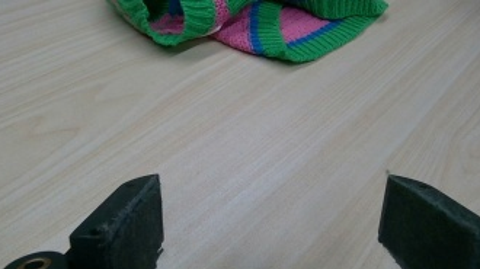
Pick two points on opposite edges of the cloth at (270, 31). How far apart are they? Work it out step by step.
True size ≈ 16.5 cm
Opposite edges: (140, 31), (362, 31)
Apparent size = 362 − 140 = 222 px
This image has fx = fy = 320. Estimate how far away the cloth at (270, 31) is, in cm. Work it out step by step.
Distance from the camera = focal length × true size ÷ apparent size = 320 × 16.5 ÷ 222 = 23.8 cm
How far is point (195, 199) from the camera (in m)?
0.153
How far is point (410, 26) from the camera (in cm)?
25.5
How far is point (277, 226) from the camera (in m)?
0.148
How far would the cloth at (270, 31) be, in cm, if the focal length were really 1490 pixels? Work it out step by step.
Distance from the camera = focal length × true size ÷ apparent size = 1490 × 16.5 ÷ 222 = 110.7 cm
